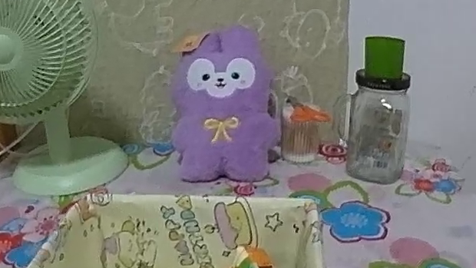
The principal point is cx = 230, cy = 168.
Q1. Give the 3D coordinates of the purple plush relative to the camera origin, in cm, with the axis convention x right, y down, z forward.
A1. (-0.4, -8.3, 60.9)

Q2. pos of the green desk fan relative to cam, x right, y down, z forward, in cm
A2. (-23.6, -11.1, 51.0)

